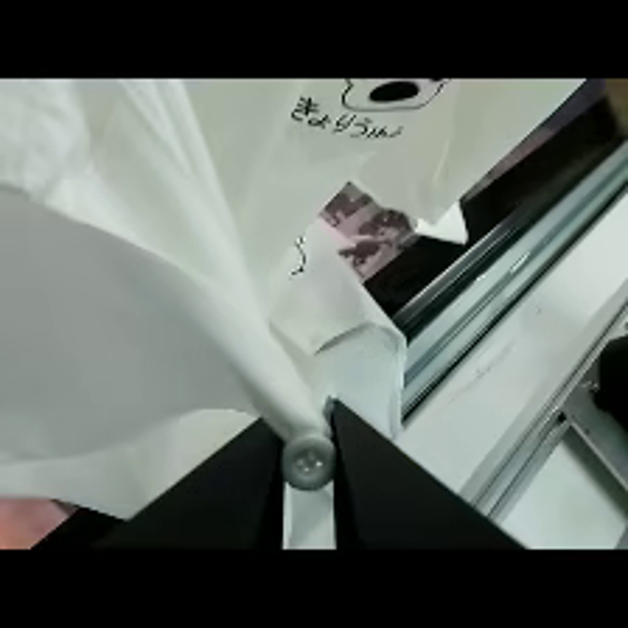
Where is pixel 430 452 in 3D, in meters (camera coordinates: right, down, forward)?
(0.096, 0.090, 0.472)

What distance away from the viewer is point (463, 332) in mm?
575

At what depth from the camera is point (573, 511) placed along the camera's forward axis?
508 mm

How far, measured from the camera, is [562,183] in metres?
0.677

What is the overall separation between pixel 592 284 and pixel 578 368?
0.298 feet

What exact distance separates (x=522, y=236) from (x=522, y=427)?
20.0cm

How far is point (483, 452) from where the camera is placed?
1.623 ft

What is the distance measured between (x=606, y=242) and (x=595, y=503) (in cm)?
26.2

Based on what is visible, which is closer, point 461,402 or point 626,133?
point 461,402

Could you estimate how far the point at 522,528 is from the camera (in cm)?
47.8

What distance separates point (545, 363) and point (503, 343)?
43mm

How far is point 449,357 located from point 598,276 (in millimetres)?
186

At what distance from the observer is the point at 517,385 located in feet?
1.804

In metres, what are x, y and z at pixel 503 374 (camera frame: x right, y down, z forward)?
(0.171, 0.040, 0.548)

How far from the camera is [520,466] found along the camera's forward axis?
0.501 m

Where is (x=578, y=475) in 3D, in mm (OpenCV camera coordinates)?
(222, 117, 524)

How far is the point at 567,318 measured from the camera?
23.31 inches

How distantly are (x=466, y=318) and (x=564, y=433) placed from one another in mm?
123

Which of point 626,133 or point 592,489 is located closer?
point 592,489

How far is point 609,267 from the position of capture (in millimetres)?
639

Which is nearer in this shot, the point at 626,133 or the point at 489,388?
the point at 489,388
